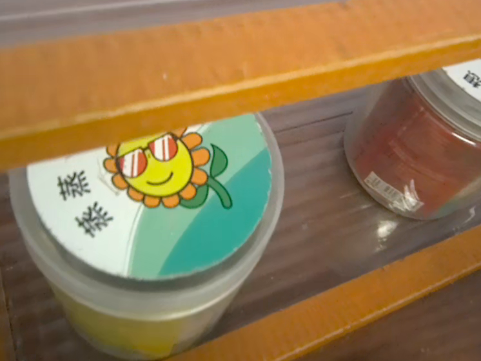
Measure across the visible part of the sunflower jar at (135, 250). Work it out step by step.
Real span ≈ 7.2 cm
Opposite edges: (43, 274), (277, 216)
Apparent span = √((277 - 43)² + (274 - 216)²) = 241 px
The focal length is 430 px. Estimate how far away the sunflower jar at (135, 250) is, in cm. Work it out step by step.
Distance from the camera = focal length × real span / apparent span = 430 × 7.2 / 241 = 12.8 cm
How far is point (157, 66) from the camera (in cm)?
8.2
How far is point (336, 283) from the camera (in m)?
0.233
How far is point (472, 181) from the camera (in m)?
0.227
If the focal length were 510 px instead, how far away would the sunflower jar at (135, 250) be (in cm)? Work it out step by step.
Distance from the camera = focal length × real span / apparent span = 510 × 7.2 / 241 = 15.2 cm
